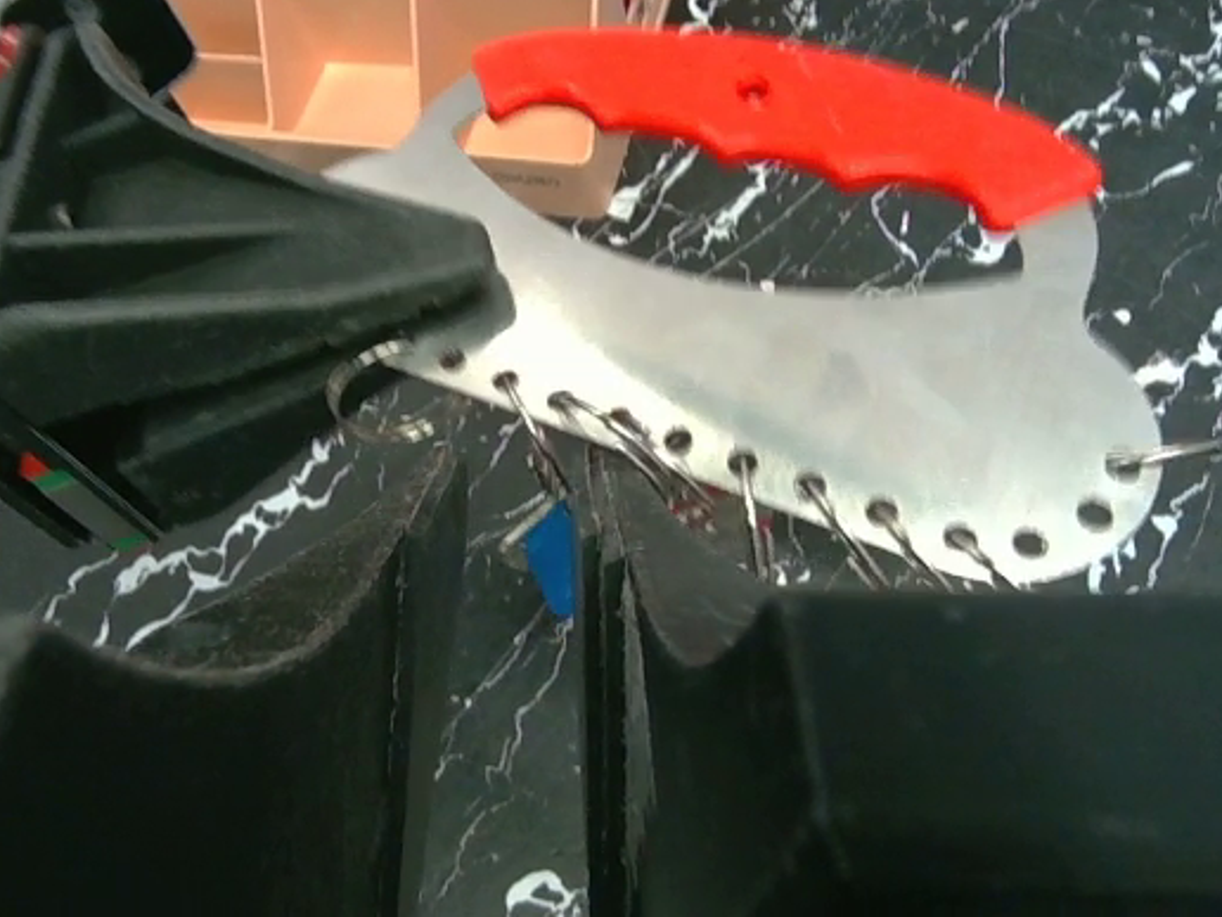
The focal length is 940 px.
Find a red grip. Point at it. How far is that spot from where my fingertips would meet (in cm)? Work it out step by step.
Where the fingertips would meet: at (516, 462), depth: about 14.9 cm
Red grip: at (841, 117), depth: about 16.1 cm
Ahead = object depth - fingertip depth = 16.1 - 14.9 = 1.2 cm
Right of the fingertips: about 5.6 cm
Down from the fingertips: about -5.8 cm
Distance = sqrt(ahead^2 + right^2 + down^2) = sqrt(1.2^2 + 5.6^2 + (-5.8)^2) = 8.2 cm
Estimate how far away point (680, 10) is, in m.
0.478
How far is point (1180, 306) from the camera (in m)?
0.354
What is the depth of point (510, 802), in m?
0.328
